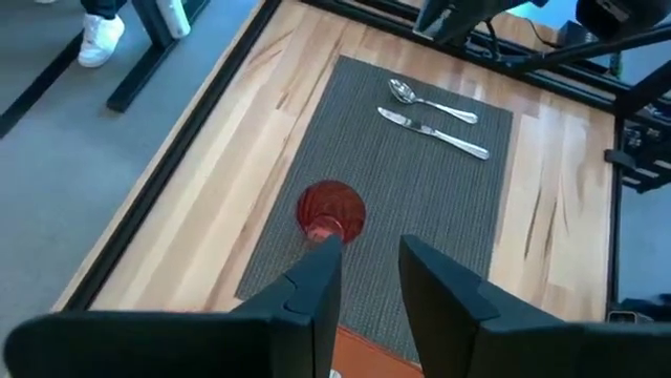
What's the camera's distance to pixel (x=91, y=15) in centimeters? 137 centimetres
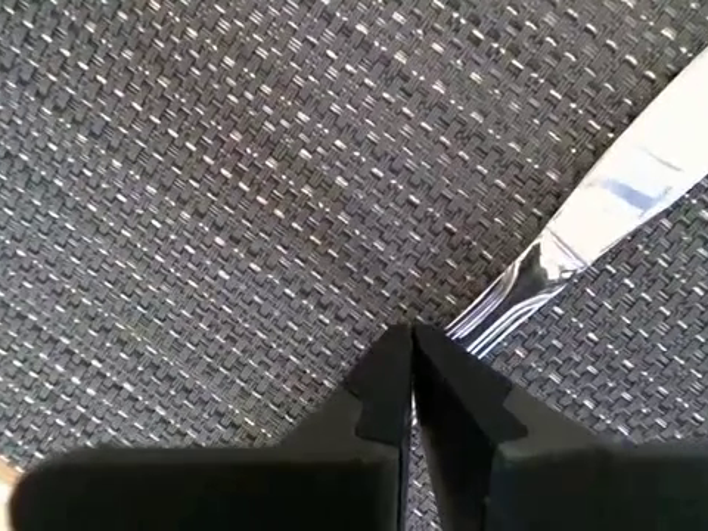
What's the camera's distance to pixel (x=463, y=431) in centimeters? 7 centimetres
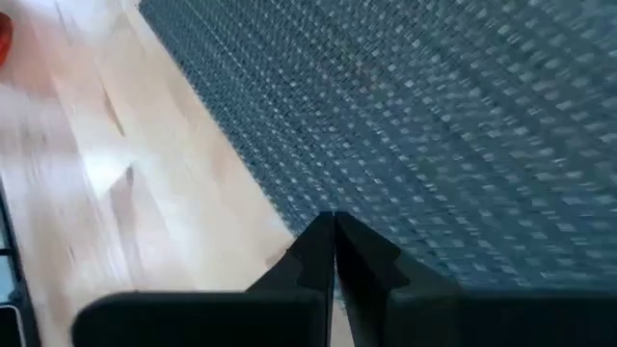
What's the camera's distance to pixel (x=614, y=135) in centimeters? 10 centimetres
